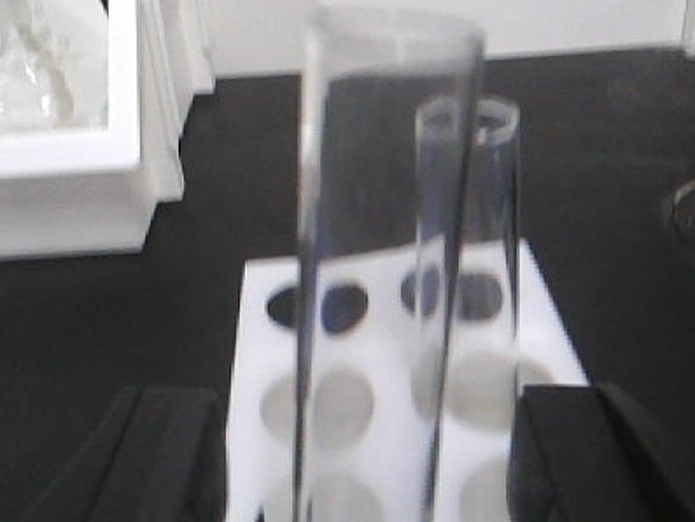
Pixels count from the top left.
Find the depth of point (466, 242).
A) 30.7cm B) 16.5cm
B
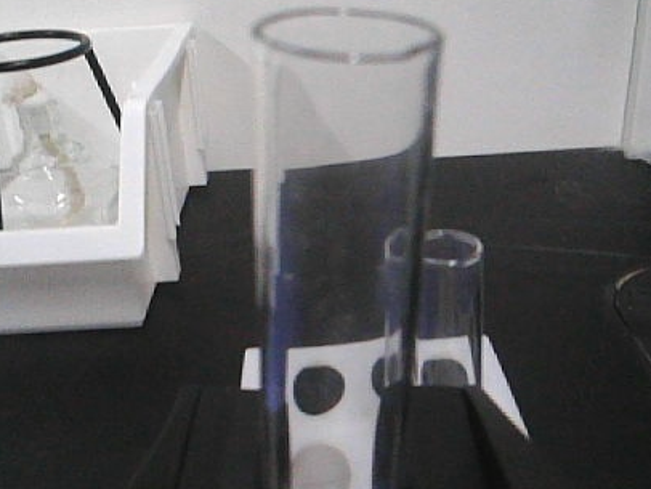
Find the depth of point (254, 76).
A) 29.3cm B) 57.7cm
B
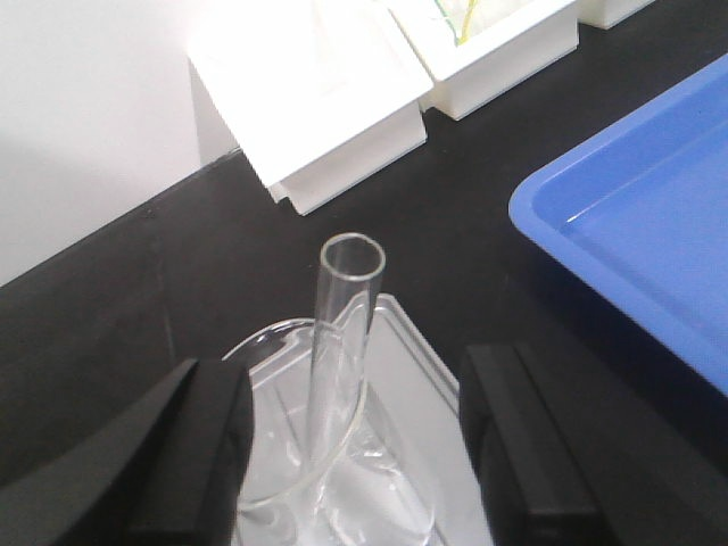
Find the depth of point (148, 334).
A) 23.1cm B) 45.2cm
B
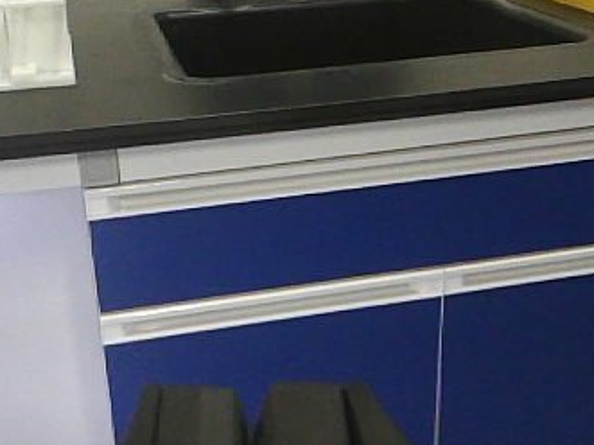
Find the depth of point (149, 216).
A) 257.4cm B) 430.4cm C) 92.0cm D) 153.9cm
C
